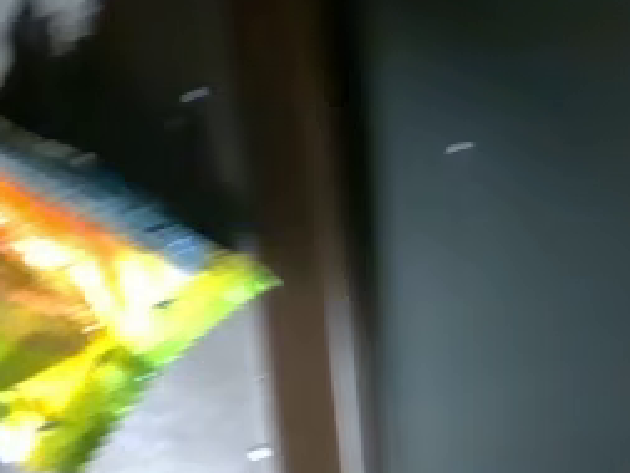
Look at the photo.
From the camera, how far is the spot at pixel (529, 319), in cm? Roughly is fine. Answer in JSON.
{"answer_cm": 15}
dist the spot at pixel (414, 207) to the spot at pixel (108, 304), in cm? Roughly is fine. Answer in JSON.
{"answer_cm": 5}
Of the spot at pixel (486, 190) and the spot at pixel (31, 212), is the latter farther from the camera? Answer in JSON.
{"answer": false}
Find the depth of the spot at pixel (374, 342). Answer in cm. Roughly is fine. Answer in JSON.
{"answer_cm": 15}
